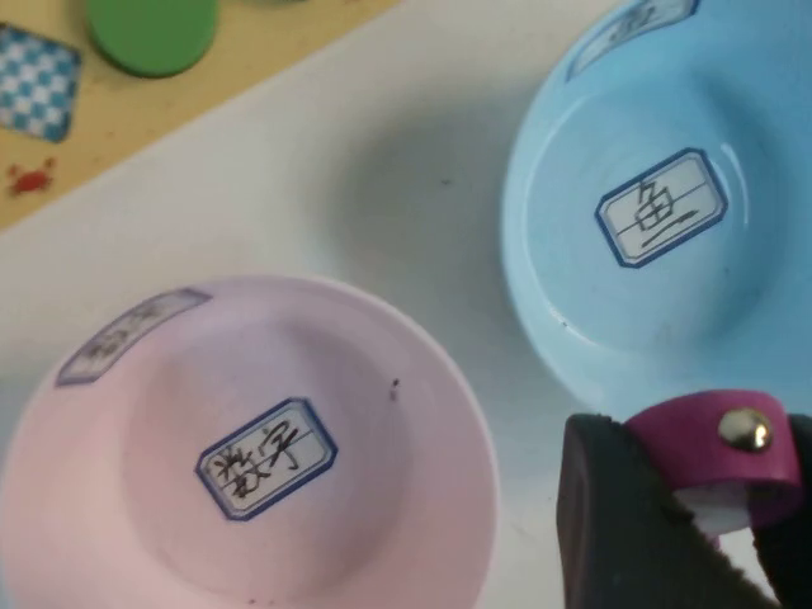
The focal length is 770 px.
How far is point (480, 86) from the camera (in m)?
0.227
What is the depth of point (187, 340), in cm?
22.1
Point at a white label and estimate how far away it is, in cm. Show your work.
Location: (673, 202)
Endpoints: (608, 238), (713, 179)
Size in the image = √((713 − 608)² + (238 − 179)²) = 120 px
Physical size ≈ 3.6 cm
Depth = focal length × physical size / size in the image = 770 × 3.6 / 120 = 23.1 cm
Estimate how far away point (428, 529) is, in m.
0.225
